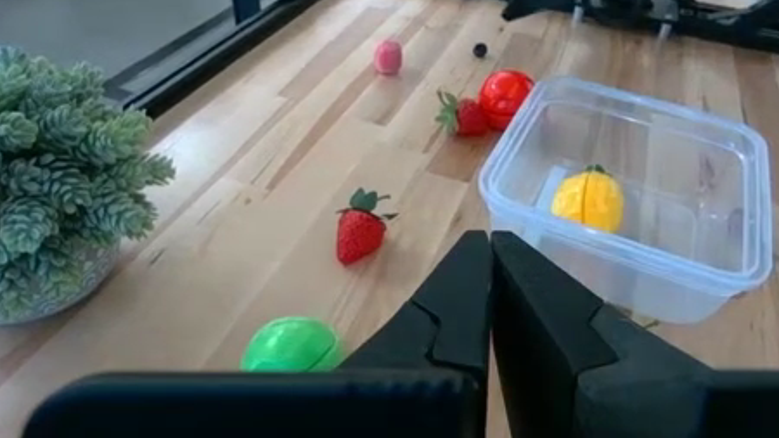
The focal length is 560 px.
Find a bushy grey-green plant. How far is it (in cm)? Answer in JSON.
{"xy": [2, 175], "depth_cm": 25.3}
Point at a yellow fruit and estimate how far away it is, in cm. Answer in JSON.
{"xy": [589, 198], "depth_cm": 37.1}
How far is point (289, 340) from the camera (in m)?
0.273
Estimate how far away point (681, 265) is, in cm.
29.9
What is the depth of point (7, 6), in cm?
255.9
